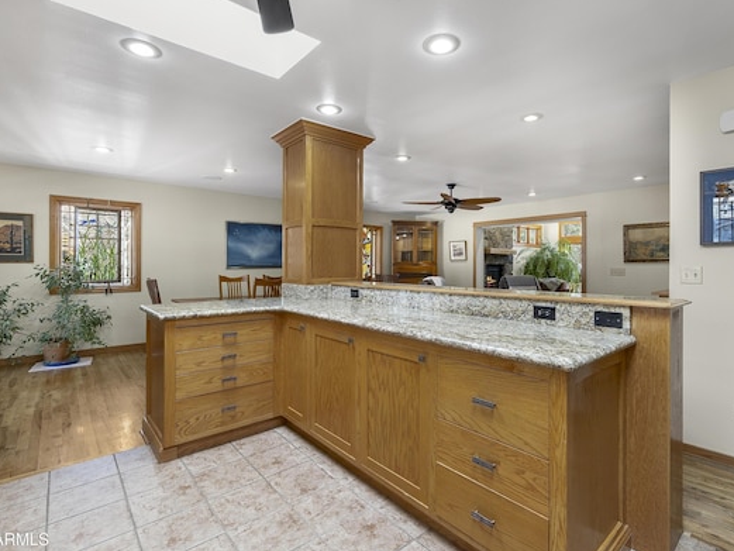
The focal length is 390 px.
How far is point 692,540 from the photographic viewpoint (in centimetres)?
158

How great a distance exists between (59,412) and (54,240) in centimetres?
270

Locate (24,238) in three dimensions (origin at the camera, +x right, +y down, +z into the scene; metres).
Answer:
(-3.97, -0.43, 4.93)

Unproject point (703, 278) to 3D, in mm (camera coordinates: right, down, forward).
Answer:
(1989, 17, 2144)

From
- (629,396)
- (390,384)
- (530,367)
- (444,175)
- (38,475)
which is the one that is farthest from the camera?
(444,175)

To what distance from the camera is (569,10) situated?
63.9 inches

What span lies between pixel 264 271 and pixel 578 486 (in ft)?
19.9

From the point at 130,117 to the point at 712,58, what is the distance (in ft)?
12.6

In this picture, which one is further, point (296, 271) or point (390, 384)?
point (296, 271)

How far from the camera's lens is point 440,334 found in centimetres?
157

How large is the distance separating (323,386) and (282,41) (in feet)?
6.43

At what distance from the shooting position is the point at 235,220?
644 centimetres

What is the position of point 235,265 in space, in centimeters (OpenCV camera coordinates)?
(-206, -16, 646)

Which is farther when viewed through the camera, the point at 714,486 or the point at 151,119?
the point at 151,119

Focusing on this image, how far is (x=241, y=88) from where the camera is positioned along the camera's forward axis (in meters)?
2.56

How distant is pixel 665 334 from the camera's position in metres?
1.40

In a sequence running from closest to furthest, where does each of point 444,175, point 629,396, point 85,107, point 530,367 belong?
point 530,367 < point 629,396 < point 85,107 < point 444,175

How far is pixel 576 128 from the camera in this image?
309cm

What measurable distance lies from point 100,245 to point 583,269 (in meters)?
7.10

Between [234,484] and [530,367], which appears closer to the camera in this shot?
[530,367]

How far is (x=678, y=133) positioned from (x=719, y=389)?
155cm

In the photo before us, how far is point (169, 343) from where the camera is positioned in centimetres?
239

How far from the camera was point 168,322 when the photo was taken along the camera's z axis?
93.3 inches
